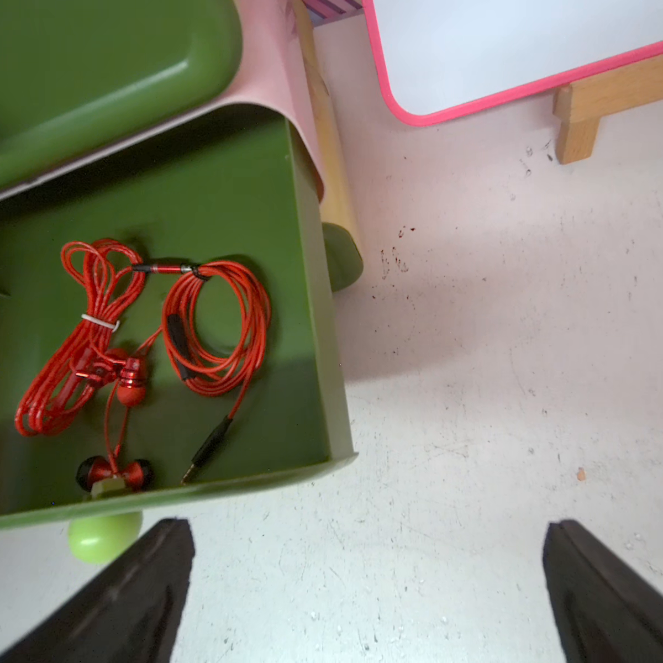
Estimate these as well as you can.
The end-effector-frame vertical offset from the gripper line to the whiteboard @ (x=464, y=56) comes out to 12.3 cm up.
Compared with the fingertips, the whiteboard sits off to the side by 4.9 cm to the right.
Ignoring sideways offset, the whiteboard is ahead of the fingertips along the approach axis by 18.8 cm.
